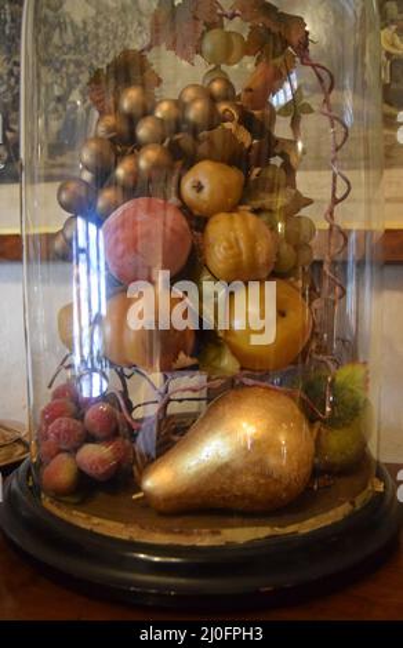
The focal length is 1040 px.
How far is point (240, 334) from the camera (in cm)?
64.0
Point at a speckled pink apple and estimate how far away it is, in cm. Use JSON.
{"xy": [146, 240], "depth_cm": 62.8}
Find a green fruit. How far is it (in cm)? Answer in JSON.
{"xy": [344, 444], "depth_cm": 67.4}
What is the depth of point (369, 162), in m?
0.773
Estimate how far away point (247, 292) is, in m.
0.639
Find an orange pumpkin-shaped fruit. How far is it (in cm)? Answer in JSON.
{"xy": [239, 247], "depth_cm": 62.3}
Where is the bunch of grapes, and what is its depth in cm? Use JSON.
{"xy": [80, 441], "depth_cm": 65.1}
